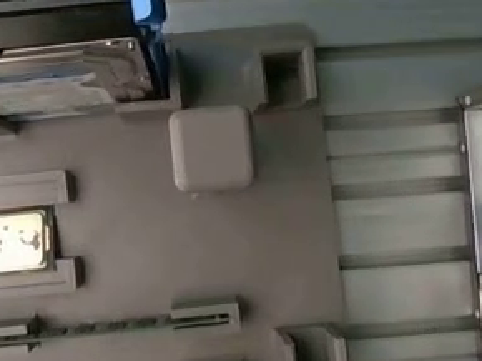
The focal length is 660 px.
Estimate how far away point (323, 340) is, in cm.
35.1
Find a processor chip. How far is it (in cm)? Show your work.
Position in the image: (15, 237)
Endpoints: (15, 213), (21, 270)
Size in pixels = √((21 − 15)² + (270 − 213)²) = 57 px
Actual size ≈ 3.1 cm
Depth = focal length × actual size ÷ size in pixels = 660 × 3.1 ÷ 57 = 35.9 cm
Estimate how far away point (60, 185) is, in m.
0.355
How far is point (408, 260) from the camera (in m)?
0.376
